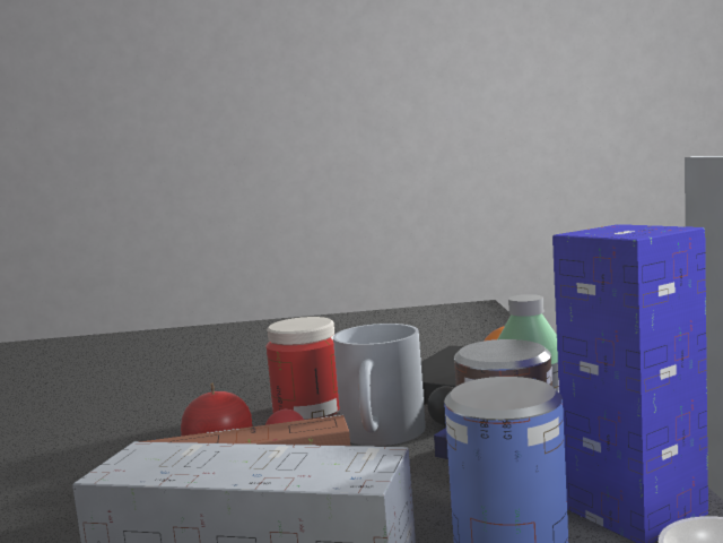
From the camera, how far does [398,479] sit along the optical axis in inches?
17.96

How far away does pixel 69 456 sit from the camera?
0.719 metres

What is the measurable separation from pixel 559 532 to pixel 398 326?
318mm

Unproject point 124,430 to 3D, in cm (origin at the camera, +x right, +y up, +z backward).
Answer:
(-25.2, -16.9, -78.0)

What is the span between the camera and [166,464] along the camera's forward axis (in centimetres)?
49.5

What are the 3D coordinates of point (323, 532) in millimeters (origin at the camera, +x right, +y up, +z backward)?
(-23, -156, -435)

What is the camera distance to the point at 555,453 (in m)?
0.436

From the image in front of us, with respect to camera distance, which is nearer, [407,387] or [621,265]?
[621,265]

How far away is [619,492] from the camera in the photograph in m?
0.477

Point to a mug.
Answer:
(385, 380)

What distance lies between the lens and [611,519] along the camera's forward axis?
48.6 centimetres

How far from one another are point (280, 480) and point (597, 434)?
21.4 cm

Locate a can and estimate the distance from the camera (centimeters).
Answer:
[506, 462], 42.6 centimeters

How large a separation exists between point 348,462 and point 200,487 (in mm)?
94

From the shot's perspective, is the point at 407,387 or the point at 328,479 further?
the point at 407,387

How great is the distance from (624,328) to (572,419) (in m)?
0.087

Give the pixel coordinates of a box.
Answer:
[247, 494]

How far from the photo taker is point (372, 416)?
0.671 metres

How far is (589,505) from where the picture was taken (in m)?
0.503

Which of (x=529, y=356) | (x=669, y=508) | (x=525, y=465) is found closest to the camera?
(x=525, y=465)
